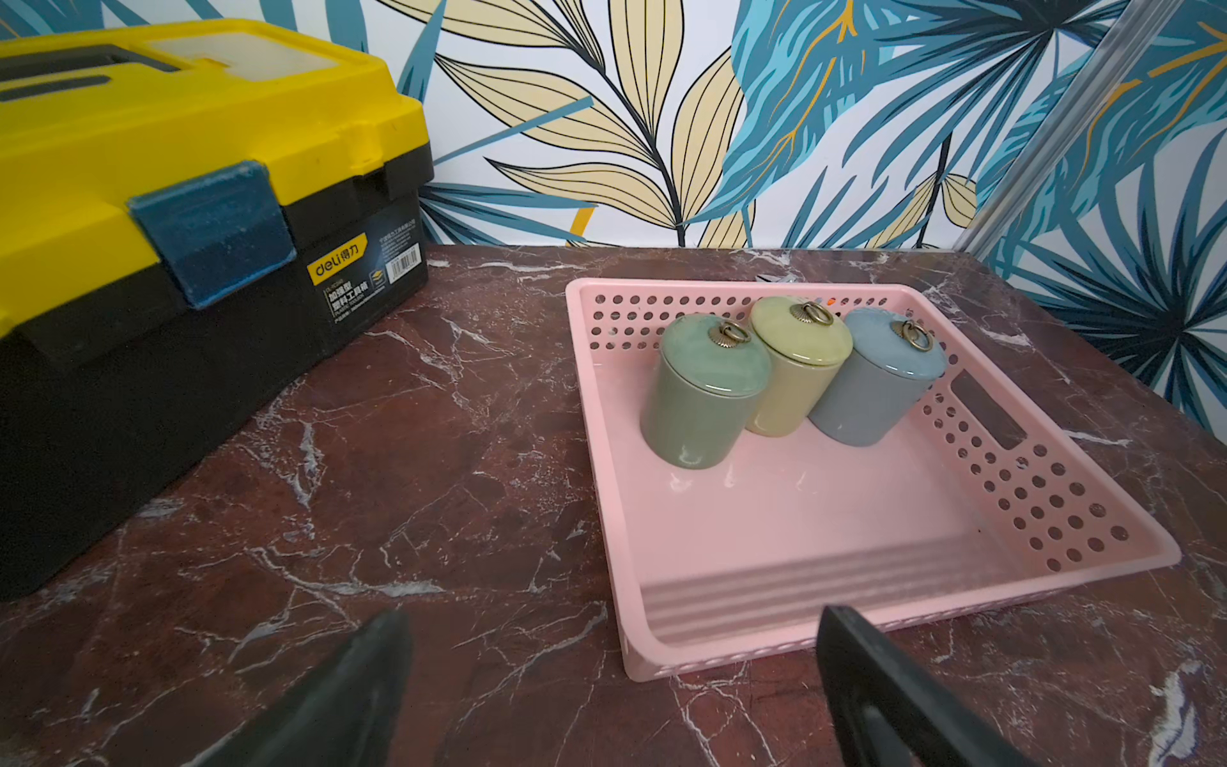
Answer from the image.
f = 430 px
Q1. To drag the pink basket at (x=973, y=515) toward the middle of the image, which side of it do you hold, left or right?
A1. Left

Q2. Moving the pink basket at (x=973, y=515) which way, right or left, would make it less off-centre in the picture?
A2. Left

